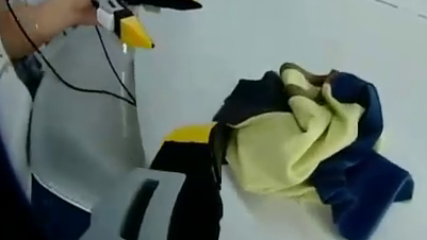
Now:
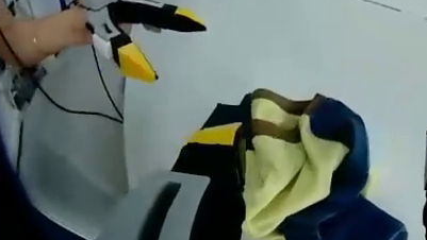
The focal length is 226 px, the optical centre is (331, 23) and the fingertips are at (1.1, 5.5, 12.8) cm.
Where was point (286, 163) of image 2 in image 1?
[321, 115]
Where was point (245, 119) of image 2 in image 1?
[270, 91]
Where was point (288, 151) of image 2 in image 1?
[319, 108]
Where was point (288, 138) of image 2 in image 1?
[316, 100]
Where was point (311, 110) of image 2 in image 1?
[331, 80]
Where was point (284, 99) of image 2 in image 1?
[307, 72]
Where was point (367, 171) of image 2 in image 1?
[382, 124]
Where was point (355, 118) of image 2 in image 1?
[369, 85]
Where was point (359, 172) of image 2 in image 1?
[376, 125]
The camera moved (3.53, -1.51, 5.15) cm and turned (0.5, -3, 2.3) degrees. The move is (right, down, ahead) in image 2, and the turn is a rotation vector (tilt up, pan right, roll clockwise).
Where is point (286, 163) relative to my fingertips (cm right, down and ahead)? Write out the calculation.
In image 1: (321, 115)
Lens distortion: too large to triangulate
Estimated depth ~ 13.4 cm
Right of the camera ~ -3.1 cm
Down from the camera ~ 9.8 cm
From the fingertips = (right, down, depth) - fingertips = (-3.1, 9.8, 13.4) - (1.1, 5.5, 12.8) = (-4.2, 4.3, 0.6) cm
Between the fingers? no
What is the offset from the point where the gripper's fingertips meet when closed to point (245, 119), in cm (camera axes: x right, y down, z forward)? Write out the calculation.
In image 1: (270, 91)
Lens distortion: too large to triangulate
Estimated depth ~ 21.7 cm
Right of the camera ~ -9.3 cm
Down from the camera ~ 10.5 cm
From the fingertips = (right, down, depth) - fingertips = (-9.3, 10.5, 21.7) - (1.1, 5.5, 12.8) = (-10.4, 5.0, 8.9) cm
Between the fingers? no
